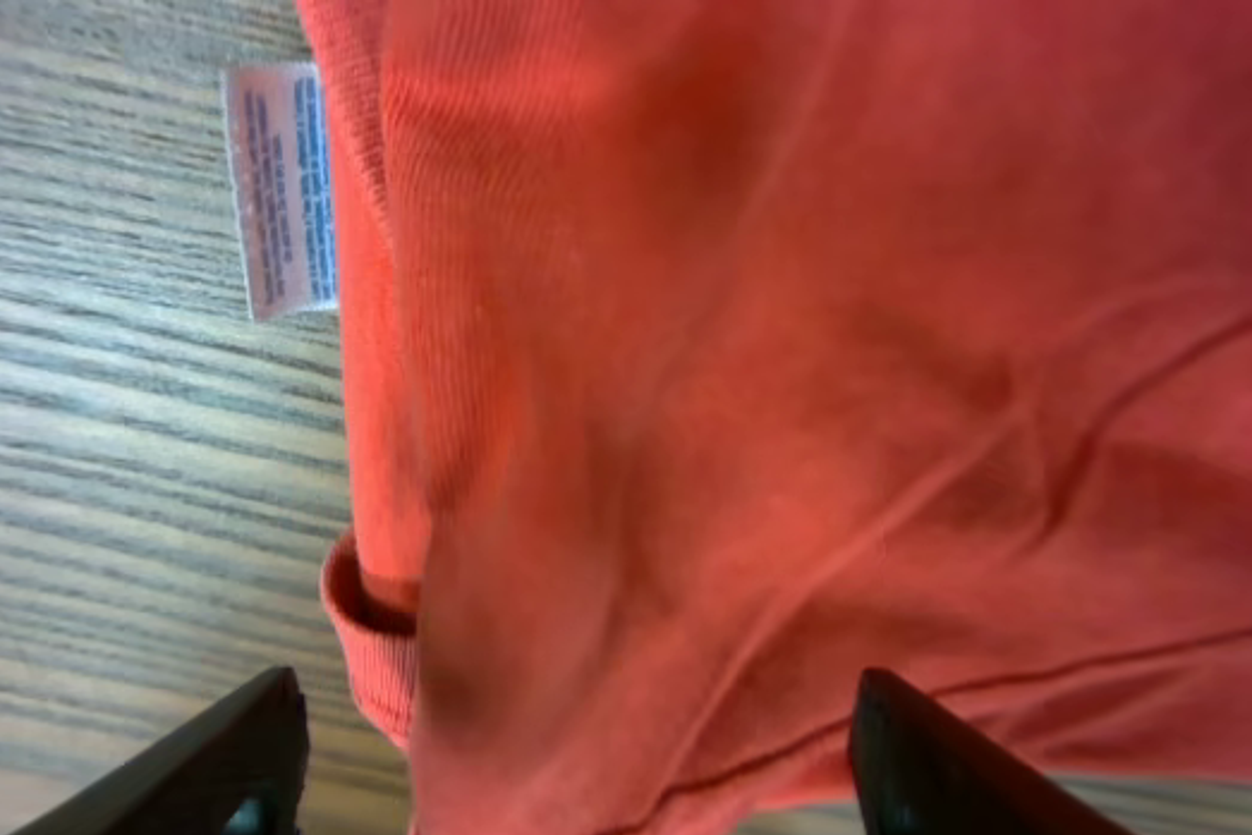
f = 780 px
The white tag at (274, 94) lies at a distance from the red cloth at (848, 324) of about 9 cm.
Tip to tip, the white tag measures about 3 cm.
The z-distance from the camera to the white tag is 10 cm.
